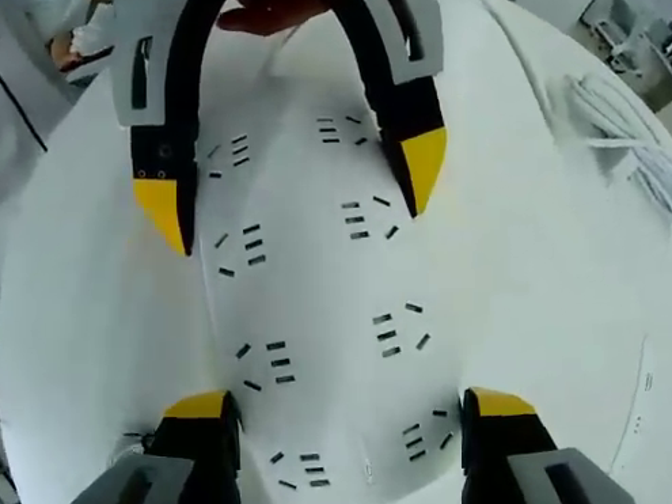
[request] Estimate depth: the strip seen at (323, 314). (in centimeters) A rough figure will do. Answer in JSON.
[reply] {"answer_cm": 10}
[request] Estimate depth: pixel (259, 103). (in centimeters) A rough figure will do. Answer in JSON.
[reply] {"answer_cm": 14}
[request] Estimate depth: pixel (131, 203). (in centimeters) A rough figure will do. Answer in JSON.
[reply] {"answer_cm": 14}
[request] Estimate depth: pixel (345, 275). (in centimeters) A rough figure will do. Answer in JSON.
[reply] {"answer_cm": 11}
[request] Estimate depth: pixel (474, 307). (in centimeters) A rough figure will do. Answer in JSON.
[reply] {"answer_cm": 13}
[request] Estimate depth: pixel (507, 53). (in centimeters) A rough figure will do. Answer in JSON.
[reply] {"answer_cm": 19}
